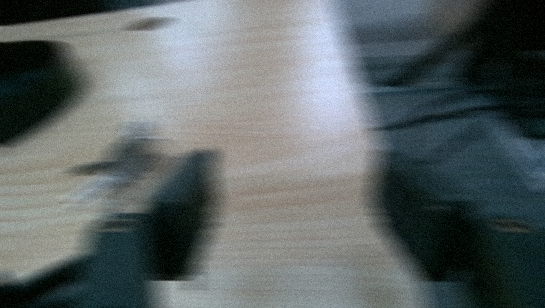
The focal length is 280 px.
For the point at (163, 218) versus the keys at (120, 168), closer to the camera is the point at (163, 218).
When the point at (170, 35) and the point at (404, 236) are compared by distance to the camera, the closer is the point at (404, 236).
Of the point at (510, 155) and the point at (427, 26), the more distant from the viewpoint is the point at (427, 26).
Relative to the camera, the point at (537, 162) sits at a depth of 92 centimetres.
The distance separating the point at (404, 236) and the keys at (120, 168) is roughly 16 centimetres.
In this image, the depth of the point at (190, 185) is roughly 8 centimetres.
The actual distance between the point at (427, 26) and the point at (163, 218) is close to 212 centimetres.
